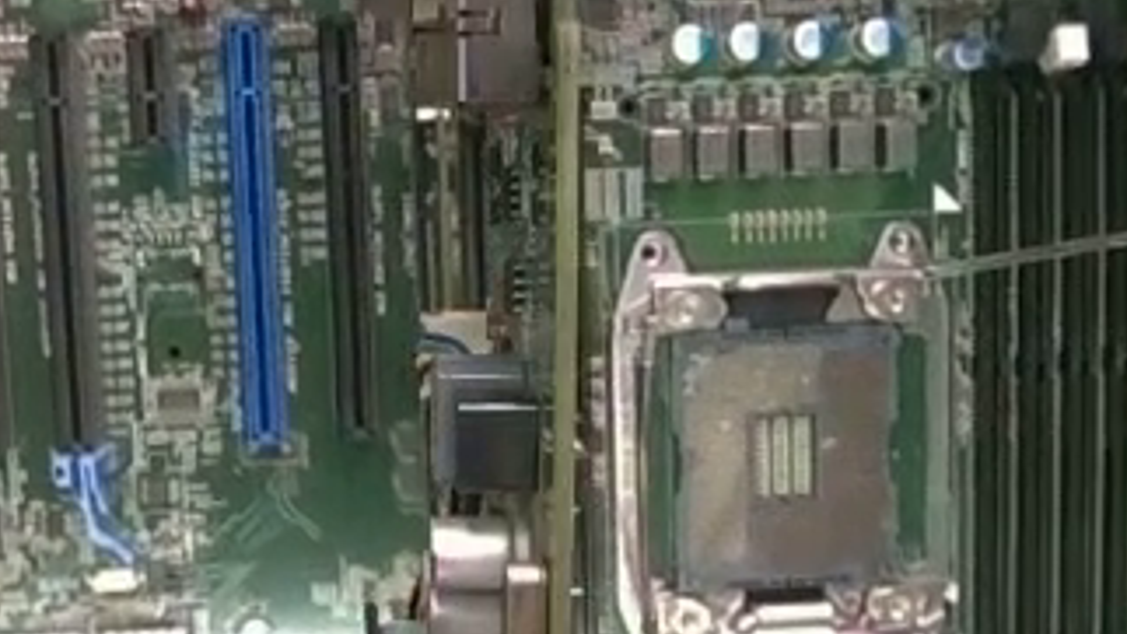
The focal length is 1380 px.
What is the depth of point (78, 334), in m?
0.301
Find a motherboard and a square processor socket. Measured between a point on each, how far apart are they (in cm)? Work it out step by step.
Motherboard: at (113, 246), depth ≈ 30.2 cm
Square processor socket: at (782, 415), depth ≈ 30.9 cm
Gap in the image plane ≈ 15.3 cm
Depth gap = 30.9 − 30.2 = 0.7 cm
Total distance = √(gap in the image plane² + depth gap²) = √(15.3² + 0.7²) = 15.3 cm
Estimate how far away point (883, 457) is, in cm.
31.0
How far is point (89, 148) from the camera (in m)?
0.300
